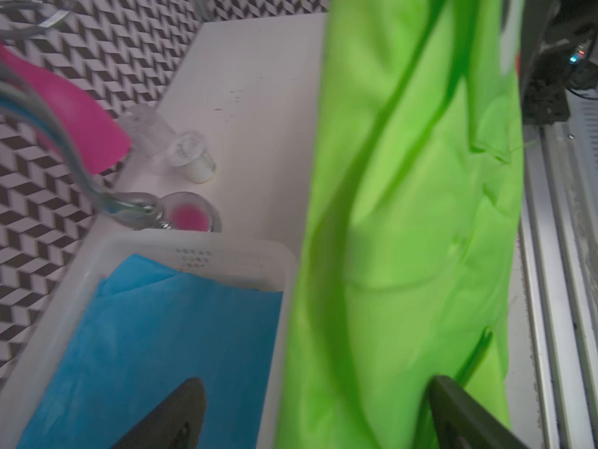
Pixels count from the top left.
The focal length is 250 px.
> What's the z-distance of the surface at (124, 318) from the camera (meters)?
0.290 m
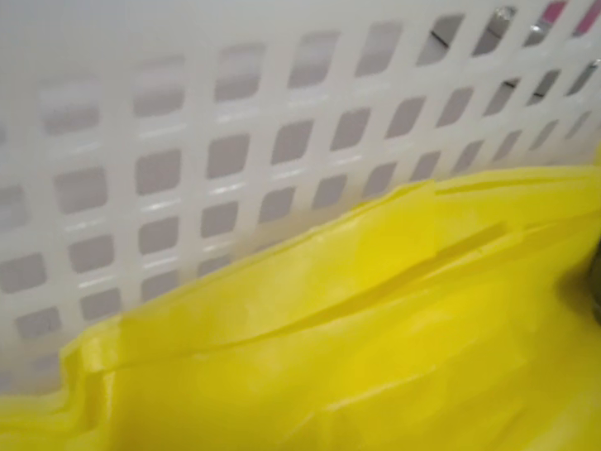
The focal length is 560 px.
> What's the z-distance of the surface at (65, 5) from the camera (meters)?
0.054 m
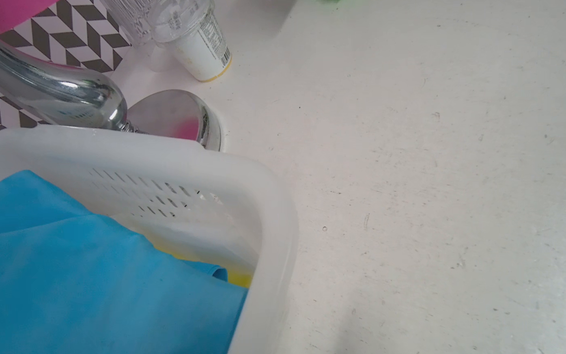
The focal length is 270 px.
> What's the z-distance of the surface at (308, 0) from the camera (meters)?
0.337 m
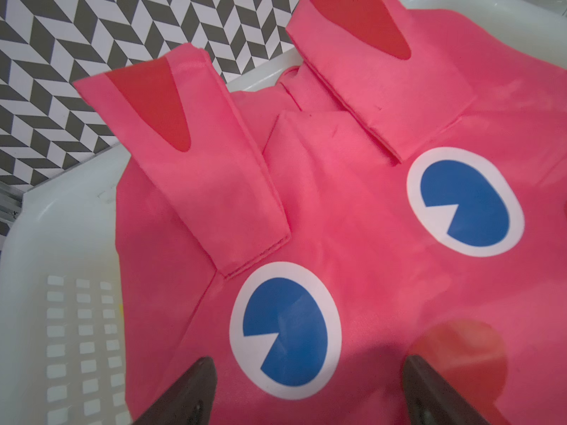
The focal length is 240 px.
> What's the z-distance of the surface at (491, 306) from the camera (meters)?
0.097 m
